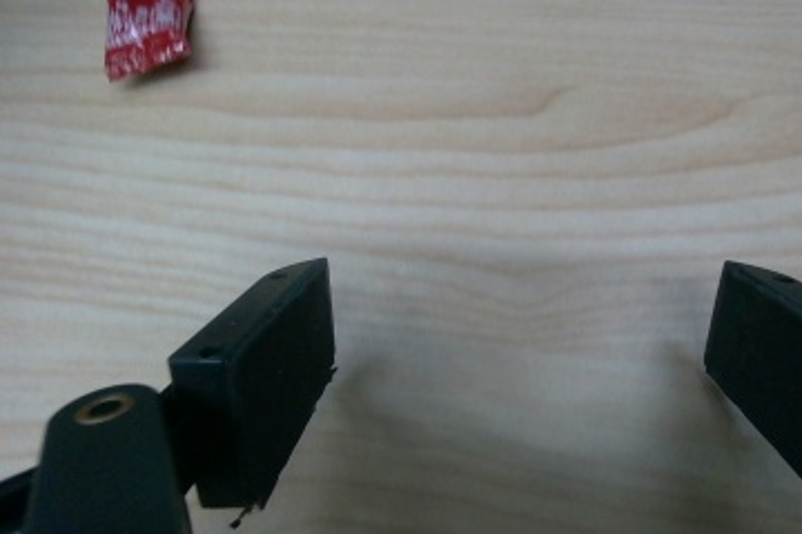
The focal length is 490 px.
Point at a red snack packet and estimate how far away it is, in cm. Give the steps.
Position in the image: (145, 43)
Edge pixels: (108, 41), (186, 41)
Apparent size = 186 - 108 = 78 px
Actual size ~ 2.4 cm
Distance = focal length * actual size / apparent size = 490 * 2.4 / 78 = 15.1 cm
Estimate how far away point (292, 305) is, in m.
0.077
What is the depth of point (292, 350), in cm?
7.7
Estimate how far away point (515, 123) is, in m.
0.141
